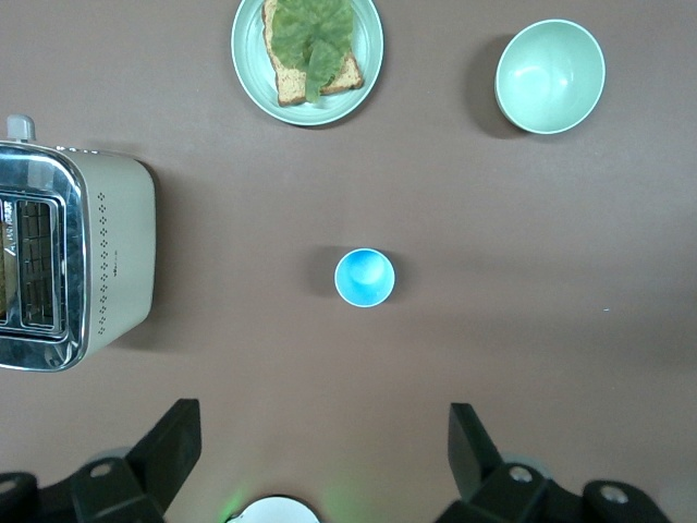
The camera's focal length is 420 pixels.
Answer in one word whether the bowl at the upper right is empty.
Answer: Yes
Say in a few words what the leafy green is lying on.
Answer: A slice of bread
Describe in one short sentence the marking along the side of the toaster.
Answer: A strip of small dark marks forms a pattern along its pale side.
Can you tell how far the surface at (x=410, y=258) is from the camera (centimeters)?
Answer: Approximately 62.6 centimeters.
